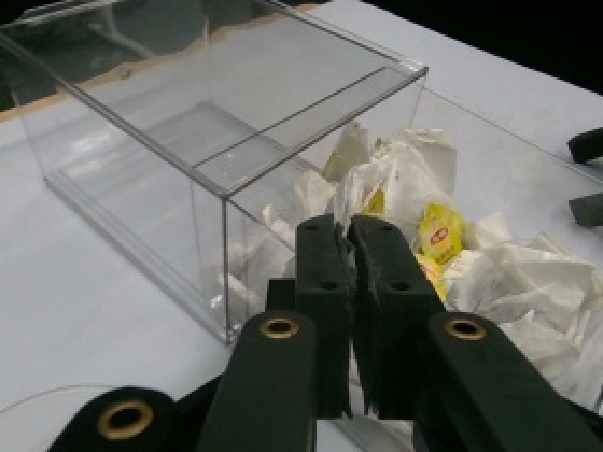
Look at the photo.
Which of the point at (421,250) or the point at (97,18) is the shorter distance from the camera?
point at (421,250)

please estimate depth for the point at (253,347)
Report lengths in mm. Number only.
67

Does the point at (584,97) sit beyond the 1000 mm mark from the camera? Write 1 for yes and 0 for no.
0

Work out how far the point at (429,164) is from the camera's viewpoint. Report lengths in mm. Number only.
268

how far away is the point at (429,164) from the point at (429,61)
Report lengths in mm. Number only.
303

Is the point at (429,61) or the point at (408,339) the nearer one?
point at (408,339)

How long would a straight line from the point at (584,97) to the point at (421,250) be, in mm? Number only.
371

